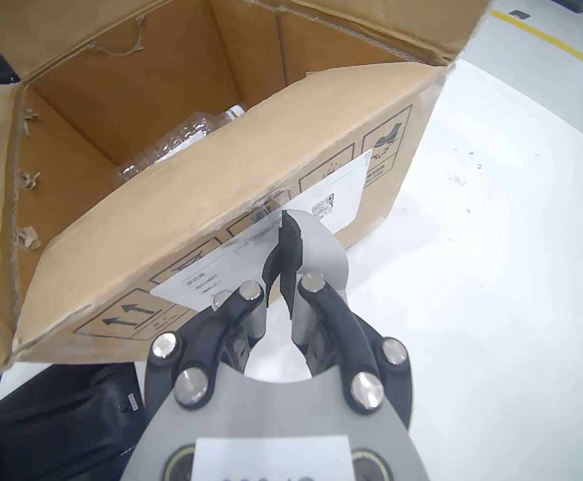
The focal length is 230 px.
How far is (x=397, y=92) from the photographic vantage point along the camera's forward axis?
0.343 ft

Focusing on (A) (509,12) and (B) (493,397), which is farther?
(A) (509,12)

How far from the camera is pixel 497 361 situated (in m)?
0.190

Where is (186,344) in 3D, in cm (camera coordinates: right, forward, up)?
(-3.3, 7.2, -3.2)

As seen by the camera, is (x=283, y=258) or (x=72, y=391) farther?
(x=72, y=391)

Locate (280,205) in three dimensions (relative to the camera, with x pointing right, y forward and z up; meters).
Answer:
(-0.006, 0.111, 0.017)

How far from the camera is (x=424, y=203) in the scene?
0.255 metres

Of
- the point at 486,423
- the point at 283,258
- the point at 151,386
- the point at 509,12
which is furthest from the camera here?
the point at 509,12

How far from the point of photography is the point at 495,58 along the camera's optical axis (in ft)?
3.886

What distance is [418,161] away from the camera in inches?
10.93

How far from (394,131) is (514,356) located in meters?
0.217

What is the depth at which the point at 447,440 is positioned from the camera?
0.175 metres

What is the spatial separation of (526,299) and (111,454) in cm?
76.2

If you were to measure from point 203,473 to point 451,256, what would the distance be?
0.257 metres

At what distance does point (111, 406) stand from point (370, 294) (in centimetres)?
65.5

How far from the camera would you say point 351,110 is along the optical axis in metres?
0.109

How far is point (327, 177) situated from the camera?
0.118m
